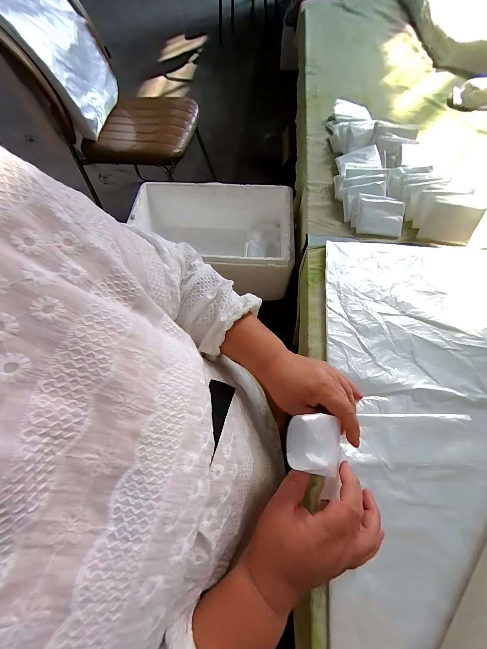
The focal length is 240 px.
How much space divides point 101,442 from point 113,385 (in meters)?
0.037

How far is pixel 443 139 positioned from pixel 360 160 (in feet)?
0.749

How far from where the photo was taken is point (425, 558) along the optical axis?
27.4cm

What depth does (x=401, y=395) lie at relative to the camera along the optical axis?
34.9cm

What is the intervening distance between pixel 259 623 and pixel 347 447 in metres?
0.194

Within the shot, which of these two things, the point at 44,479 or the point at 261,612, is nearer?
the point at 44,479

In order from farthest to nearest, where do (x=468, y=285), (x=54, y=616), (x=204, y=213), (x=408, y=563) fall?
(x=204, y=213) → (x=468, y=285) → (x=408, y=563) → (x=54, y=616)

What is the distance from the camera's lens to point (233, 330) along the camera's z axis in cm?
33.2

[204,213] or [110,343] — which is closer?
[110,343]

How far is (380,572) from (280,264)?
1.625 ft

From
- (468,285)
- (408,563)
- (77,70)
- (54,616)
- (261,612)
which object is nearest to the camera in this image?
(54,616)

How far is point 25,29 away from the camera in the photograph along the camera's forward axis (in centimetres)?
66.2

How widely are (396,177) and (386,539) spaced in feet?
2.025

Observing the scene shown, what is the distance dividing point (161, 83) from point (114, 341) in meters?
2.286

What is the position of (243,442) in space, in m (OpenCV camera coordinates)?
(-0.001, 0.149, 0.305)

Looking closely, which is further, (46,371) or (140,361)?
(140,361)

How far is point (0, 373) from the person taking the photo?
0.128m

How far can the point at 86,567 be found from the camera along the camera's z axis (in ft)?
0.464

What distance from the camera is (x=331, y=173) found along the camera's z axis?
574 mm

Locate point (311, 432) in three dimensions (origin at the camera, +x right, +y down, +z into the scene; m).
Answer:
(0.068, 0.107, 0.240)

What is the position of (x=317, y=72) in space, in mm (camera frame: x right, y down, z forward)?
(245, -828, 792)

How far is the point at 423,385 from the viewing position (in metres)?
0.352

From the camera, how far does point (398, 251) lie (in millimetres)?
451
